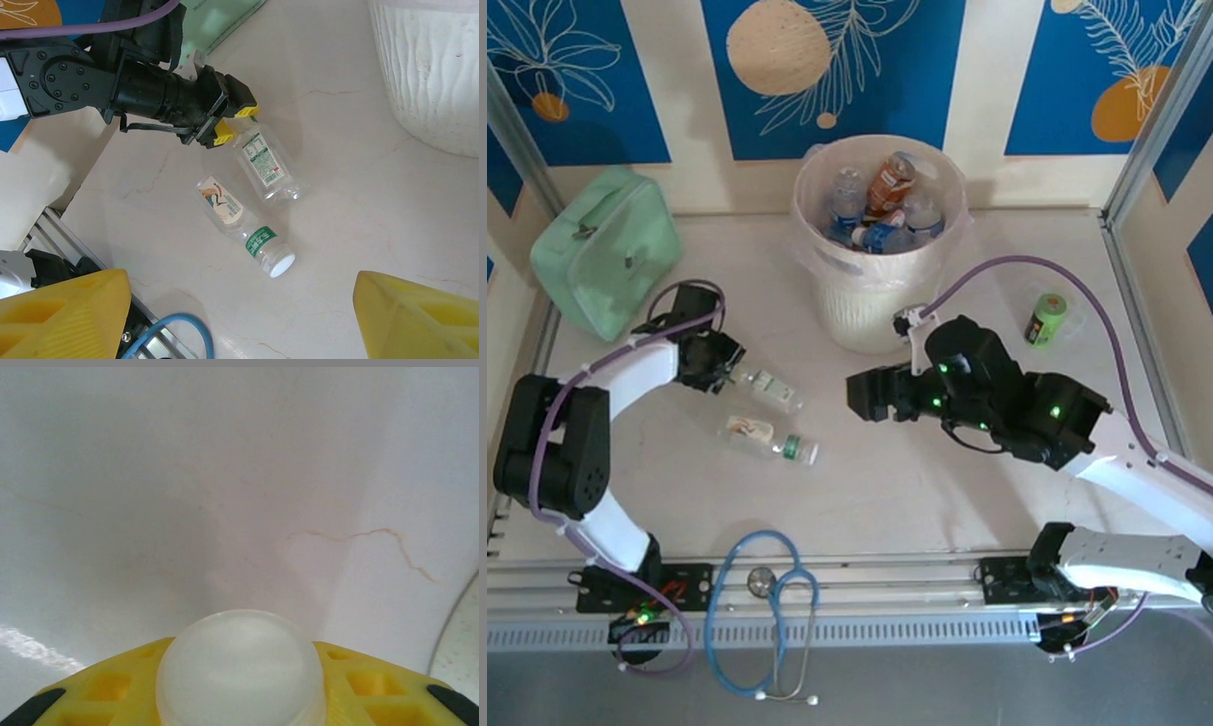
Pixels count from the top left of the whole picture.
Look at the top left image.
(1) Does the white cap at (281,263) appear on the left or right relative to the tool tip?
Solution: right
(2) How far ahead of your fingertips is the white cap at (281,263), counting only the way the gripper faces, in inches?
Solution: 7.5
